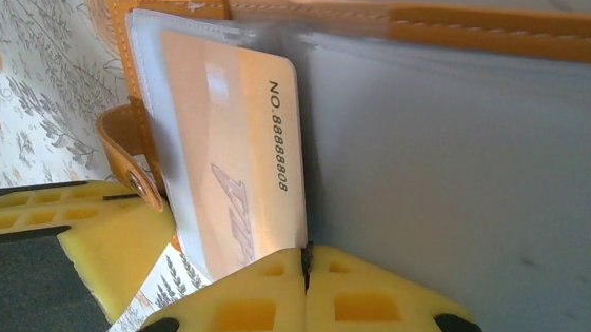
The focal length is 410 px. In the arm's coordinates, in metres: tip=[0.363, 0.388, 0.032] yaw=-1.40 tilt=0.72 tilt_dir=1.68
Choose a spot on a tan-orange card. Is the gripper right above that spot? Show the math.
Tan-orange card: at (229, 149)
Going straight down, the gripper lands at: (345, 233)
Offset right in the image ≈ -0.027 m
Offset up in the image ≈ 0.021 m
Image right, in the arm's axes = (cos(yaw), sin(yaw)) = (cos(-1.40), sin(-1.40)) = (0.170, -0.985)
Image up, in the arm's axes = (-sin(yaw), cos(yaw)) = (0.985, 0.170)
Move = offset right * image right + offset up * image up = -0.027 * (0.170, -0.985) + 0.021 * (0.985, 0.170) = (0.016, 0.030) m
Goal = tip + move = (0.363, 0.388) + (0.016, 0.030) = (0.379, 0.418) m
Distance to move = sqrt(0.016^2 + 0.030^2) = 0.034 m
Lined up (within 0.02 m)? 0.034 >= 0.02, so no
